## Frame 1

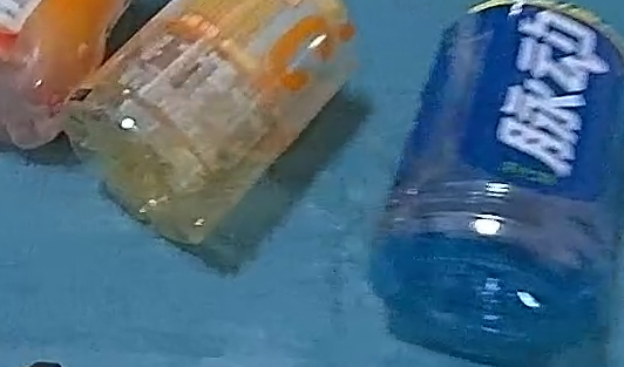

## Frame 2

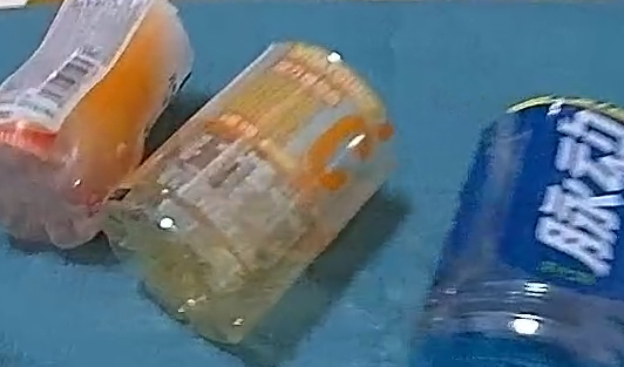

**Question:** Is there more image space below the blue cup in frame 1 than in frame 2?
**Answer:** yes

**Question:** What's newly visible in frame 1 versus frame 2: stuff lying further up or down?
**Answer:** down

